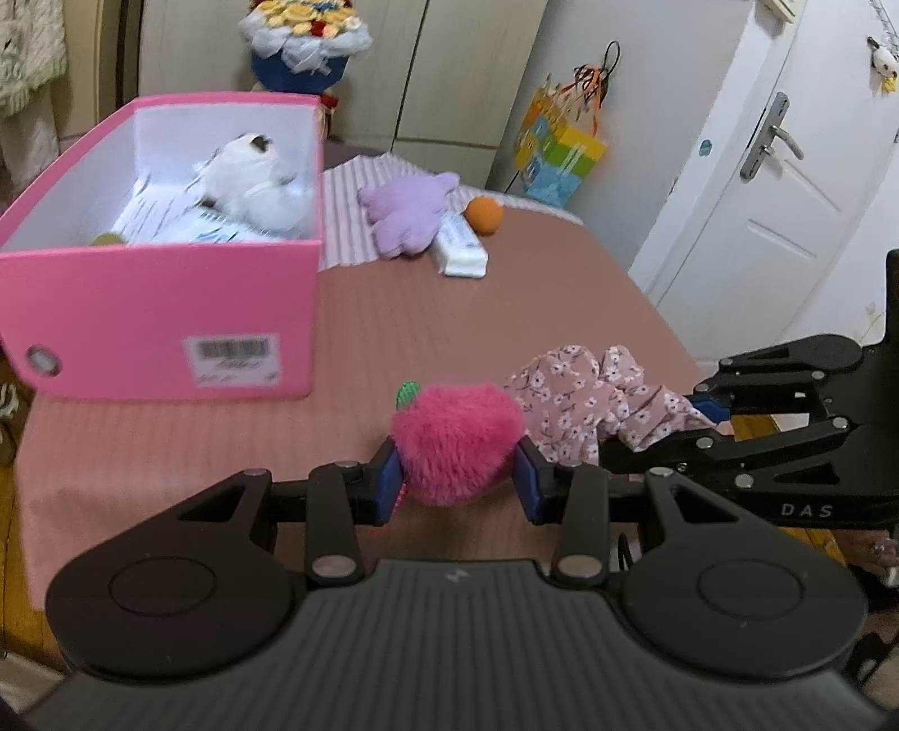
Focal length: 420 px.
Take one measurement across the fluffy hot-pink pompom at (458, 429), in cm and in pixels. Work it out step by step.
Physical size: about 4.1 cm
Edges: (445, 385), (478, 495)
Apparent size = sqrt((478 - 445)^2 + (495 - 385)^2) = 115 px
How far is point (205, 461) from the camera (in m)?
0.186
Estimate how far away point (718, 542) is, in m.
0.057
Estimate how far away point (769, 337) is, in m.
1.186
